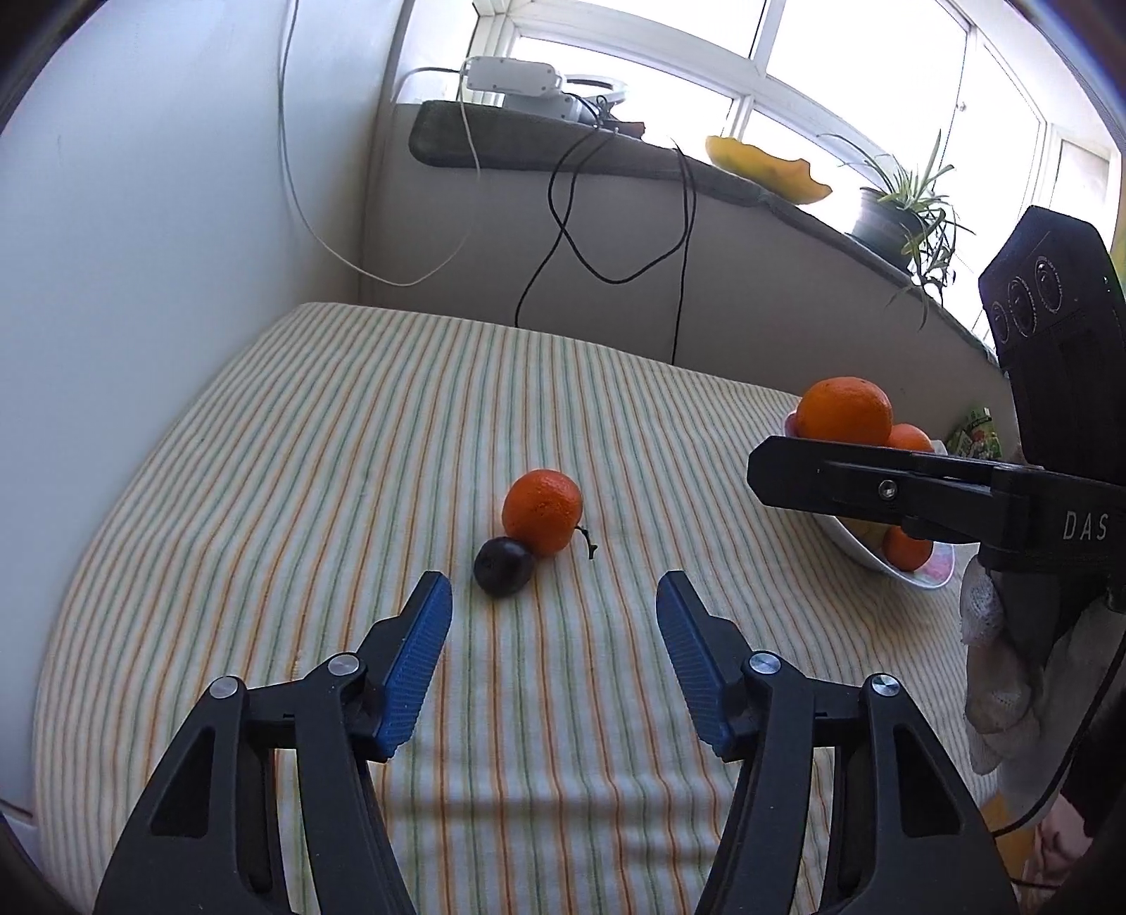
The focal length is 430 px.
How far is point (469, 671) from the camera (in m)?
0.138
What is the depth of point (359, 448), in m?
0.204
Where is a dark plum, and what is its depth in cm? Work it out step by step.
Pixel: (502, 565)
Edges: (480, 588), (524, 545)
Size in the image = sqrt((524 - 480)**2 + (588 - 545)**2) = 62 px
Physical size ~ 2.4 cm
Depth = focal length * physical size / size in the image = 430 * 2.4 / 62 = 16.6 cm
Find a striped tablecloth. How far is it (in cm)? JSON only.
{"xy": [282, 493], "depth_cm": 17.1}
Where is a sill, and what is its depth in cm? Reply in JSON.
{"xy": [504, 141], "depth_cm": 36.5}
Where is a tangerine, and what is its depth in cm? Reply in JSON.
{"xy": [542, 511], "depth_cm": 17.1}
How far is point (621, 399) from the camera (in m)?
0.290
